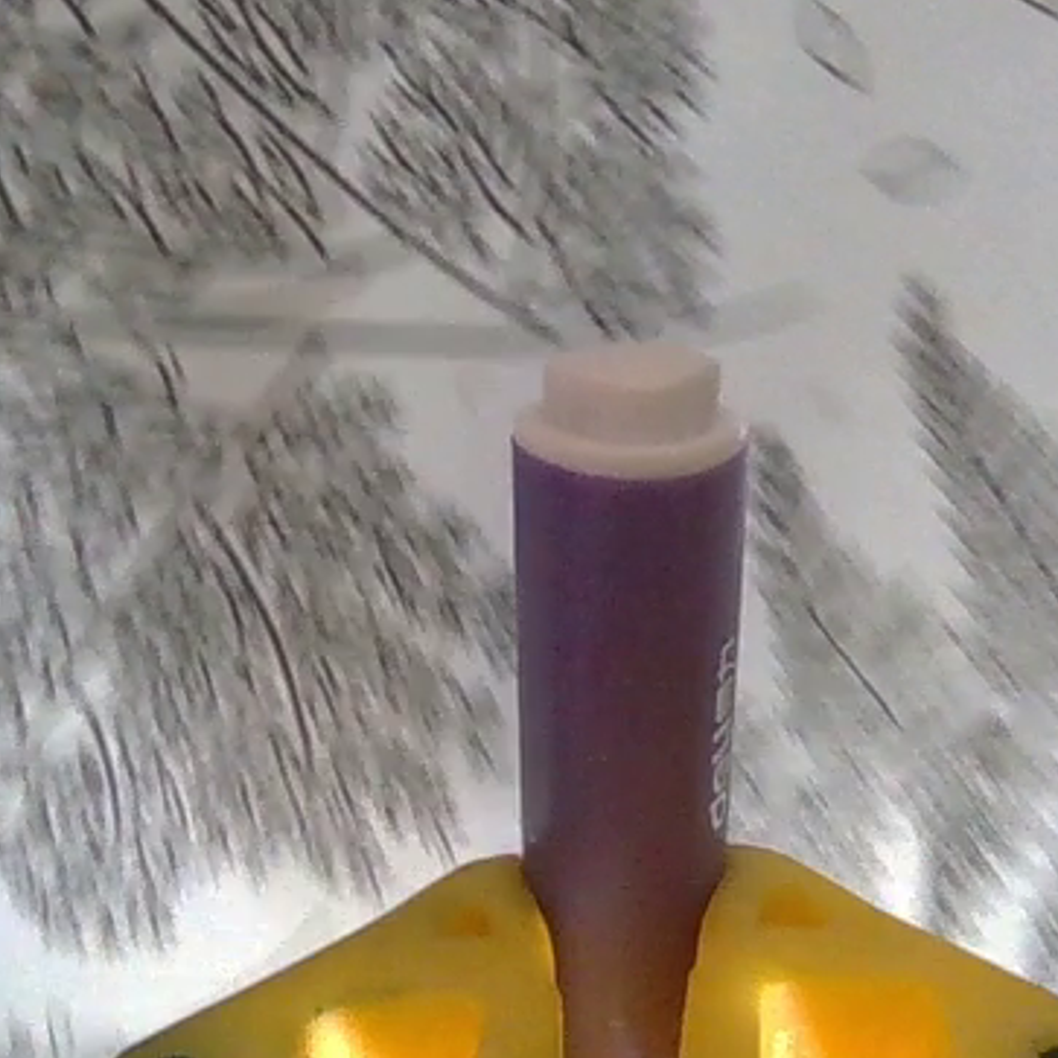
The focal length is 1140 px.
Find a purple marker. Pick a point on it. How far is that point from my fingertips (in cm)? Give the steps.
Where the fingertips would meet: at (617, 925), depth ≈ 9.3 cm
Purple marker: at (628, 639), depth ≈ 7.6 cm
Ahead = object depth − fingertip depth = 7.6 − 9.3 = -1.7 cm
Right of the fingertips ≈ 0.0 cm
Down from the fingertips ≈ -2.6 cm
Distance = √(ahead² + right² + down²) = √((-1.7)² + 0.0² + (-2.6)²) = 3.1 cm
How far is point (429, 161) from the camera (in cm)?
8.7
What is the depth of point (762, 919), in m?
0.079
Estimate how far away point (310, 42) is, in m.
0.083
